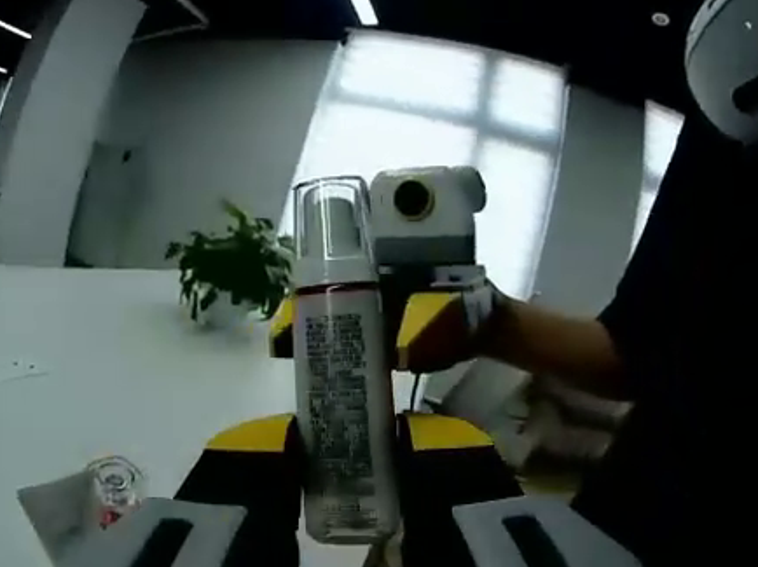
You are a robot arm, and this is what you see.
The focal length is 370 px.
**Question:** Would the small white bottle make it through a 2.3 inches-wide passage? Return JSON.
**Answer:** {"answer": true}

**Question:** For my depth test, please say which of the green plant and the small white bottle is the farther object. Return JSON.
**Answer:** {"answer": "green plant"}

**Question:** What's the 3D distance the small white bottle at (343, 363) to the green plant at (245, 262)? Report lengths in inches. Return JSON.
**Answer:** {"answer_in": 36.2}

